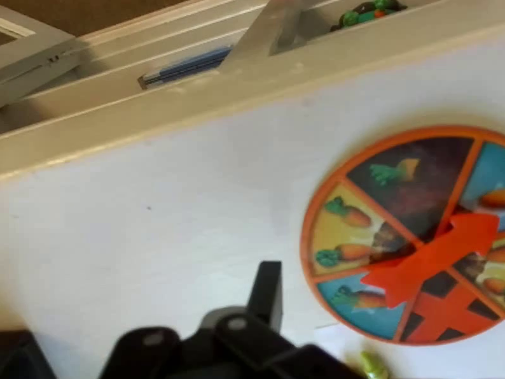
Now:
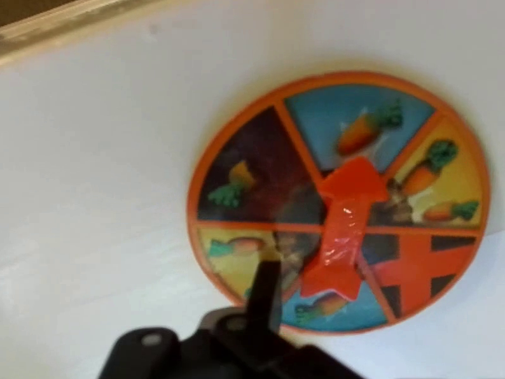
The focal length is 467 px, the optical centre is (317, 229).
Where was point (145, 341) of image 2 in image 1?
on the gripper
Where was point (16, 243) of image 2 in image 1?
[171, 258]
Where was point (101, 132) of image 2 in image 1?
[252, 176]
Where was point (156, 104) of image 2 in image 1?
[299, 156]
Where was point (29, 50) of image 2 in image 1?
[209, 113]
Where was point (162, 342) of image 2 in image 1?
on the gripper
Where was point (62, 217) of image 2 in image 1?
[209, 240]
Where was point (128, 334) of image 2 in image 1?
on the gripper
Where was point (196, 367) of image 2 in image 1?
on the gripper
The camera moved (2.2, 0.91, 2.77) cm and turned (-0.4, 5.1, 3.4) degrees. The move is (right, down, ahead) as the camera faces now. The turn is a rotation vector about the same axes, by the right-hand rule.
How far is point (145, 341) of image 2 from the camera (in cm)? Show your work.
Match in image 1: it moves with the camera, so can't triangulate
Depth ≈ 10.5 cm
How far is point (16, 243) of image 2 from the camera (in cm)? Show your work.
Match in image 1: (171, 258)
Lens distortion: small
Corrected for the turn = (171, 258) rotated by (0.4, -5.1, -3.4) degrees = (126, 266)
Shift in x = 126 - 16 = 110 px
Pixels from centre = 126 - 317 = -191 px
Depth = (focal length · move right - pixels from centre · move ahead) / shift = (467 · 2.2 - (-191) · 2.77) / 110 = (1027.4 - (-529.07)) / 110 = 1556.47 / 110 = 14.1 cm
